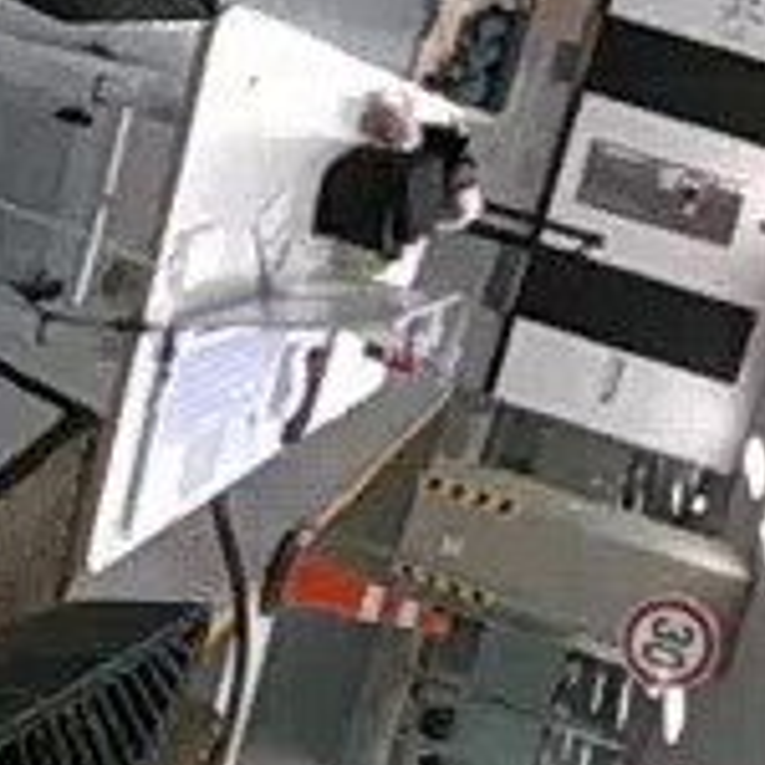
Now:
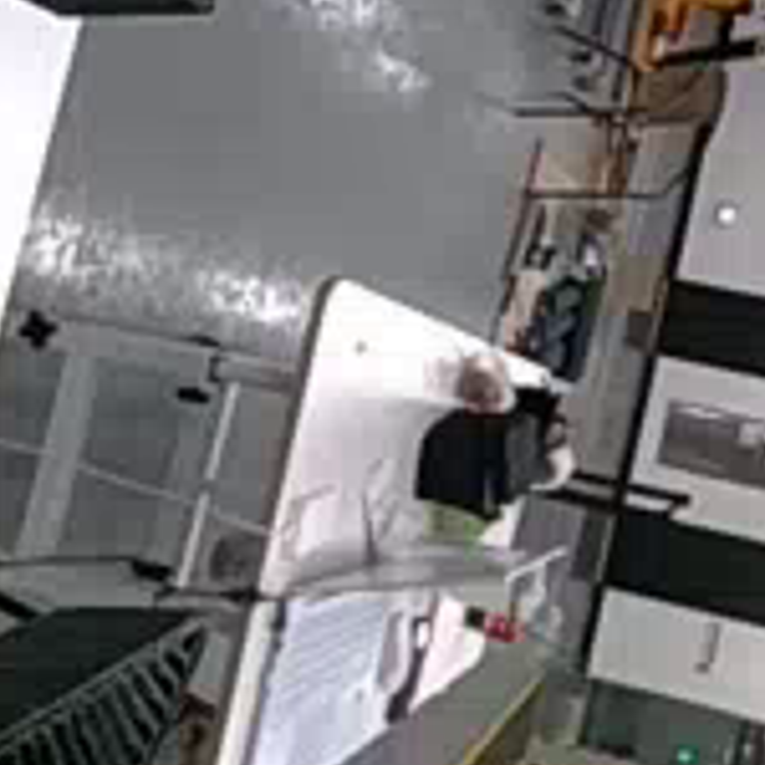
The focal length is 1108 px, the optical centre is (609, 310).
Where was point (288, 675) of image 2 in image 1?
[177, 401]
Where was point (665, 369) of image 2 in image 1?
[590, 107]
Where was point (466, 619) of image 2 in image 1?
[365, 352]
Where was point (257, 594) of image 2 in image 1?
[144, 324]
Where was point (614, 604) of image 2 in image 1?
[523, 333]
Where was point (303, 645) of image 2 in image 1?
[193, 373]
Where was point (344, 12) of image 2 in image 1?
out of view
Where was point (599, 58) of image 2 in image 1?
out of view
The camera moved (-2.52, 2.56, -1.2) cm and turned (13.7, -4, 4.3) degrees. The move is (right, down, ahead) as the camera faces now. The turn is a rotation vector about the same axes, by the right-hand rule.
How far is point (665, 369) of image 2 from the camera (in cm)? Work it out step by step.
Match in image 1: (590, 107)
Lens distortion: small
Corrected for the turn = (590, 107) rotated by (-13.7, 4, -4.3) degrees = (662, 373)
Shift in y = 373 - 369 = 4 px, too small to triangulate
Depth ≈ 881.4 cm
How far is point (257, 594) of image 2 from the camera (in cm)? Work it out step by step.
Match in image 1: (144, 324)
Lens distortion: small
Corrected for the turn = (144, 324) rotated by (-13.7, 4, -4.3) degrees = (230, 624)
Shift in y = 624 - 594 = 30 px
Pixels from centre = 624 - 310 = 314 px
Depth = (focal length * move down - pixels from centre * move ahead) / shift = (1108 * 2.56 - 314 * (-1.2)) / 30 = (2836.48 - (-376.8)) / 30 = 3213.28 / 30 = 107.1 cm
